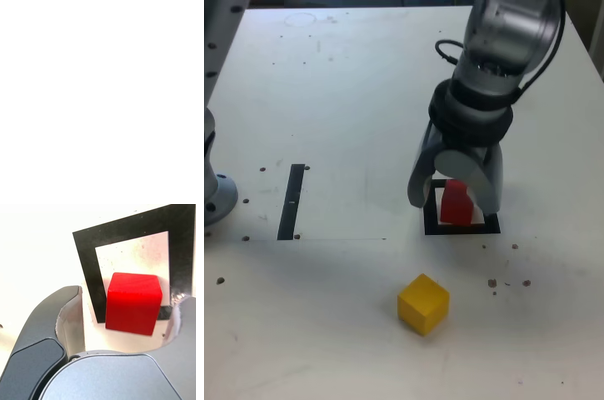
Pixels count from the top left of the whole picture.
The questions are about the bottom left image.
<question>Planning a pinch grasp on the red cube located at (x=133, y=303): how wide is it?</question>
<answer>0.039 meters</answer>
<question>Work out how far the red cube located at (x=133, y=303) is from the camera's viewpoint.</question>
<answer>0.121 meters</answer>
